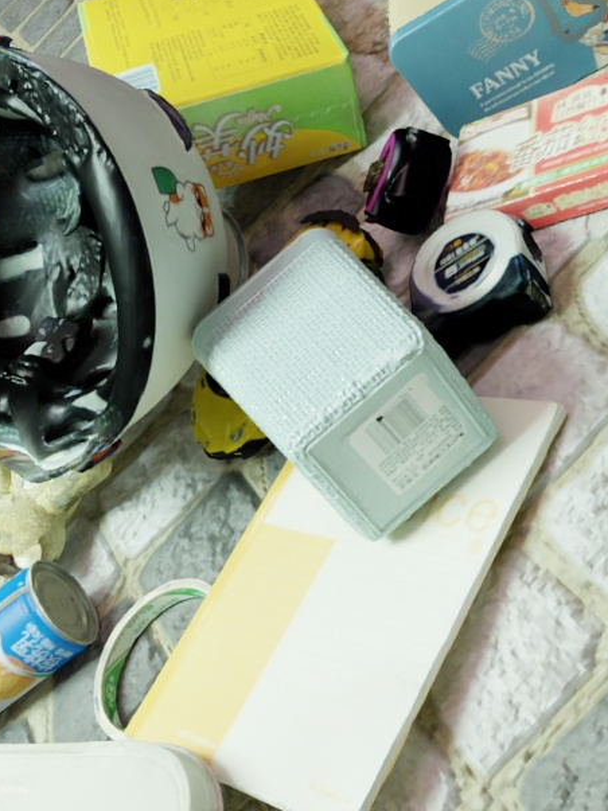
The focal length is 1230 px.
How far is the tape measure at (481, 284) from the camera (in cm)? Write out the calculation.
Edge pixels: (411, 311), (541, 250)
Physical size ≈ 7.1 cm
Size in the image = √((541 − 411)² + (311 − 250)²) = 144 px
Distance = focal length × physical size ÷ size in the image = 1230 × 7.1 ÷ 144 = 60.6 cm
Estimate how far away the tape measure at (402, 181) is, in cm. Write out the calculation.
Edge pixels: (425, 130), (391, 230)
Physical size ≈ 5.8 cm
Size in the image = √((425 − 391)² + (230 − 130)²) = 106 px
Distance = focal length × physical size ÷ size in the image = 1230 × 5.8 ÷ 106 = 67.3 cm
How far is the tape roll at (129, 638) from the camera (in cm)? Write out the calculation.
Edge pixels: (196, 579), (108, 737)
Physical size ≈ 8.9 cm
Size in the image = √((196 − 108)² + (737 − 579)²) = 181 px
Distance = focal length × physical size ÷ size in the image = 1230 × 8.9 ÷ 181 = 60.5 cm
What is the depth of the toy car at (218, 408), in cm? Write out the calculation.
Edge pixels: (361, 222), (205, 453)
Physical size ≈ 15.4 cm
Size in the image = √((361 − 205)² + (453 − 222)²) = 279 px
Distance = focal length × physical size ÷ size in the image = 1230 × 15.4 ÷ 279 = 67.9 cm
